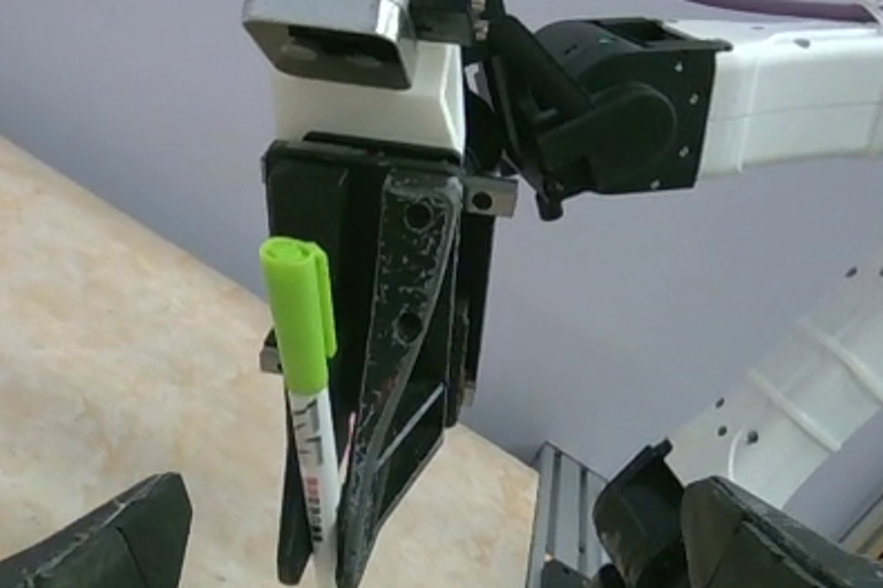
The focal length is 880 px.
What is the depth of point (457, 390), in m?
0.306
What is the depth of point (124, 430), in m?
0.528
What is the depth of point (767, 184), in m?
0.749
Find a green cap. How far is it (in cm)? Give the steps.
Position in the image: (293, 264)
Endpoints: (272, 319), (332, 309)
Size in the image = √((332 − 272)² + (319 − 309)²) = 61 px
Physical size ≈ 1.4 cm
Depth = focal length × physical size ÷ size in the image = 880 × 1.4 ÷ 61 = 20.2 cm
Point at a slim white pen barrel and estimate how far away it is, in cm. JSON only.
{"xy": [314, 428], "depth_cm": 22.5}
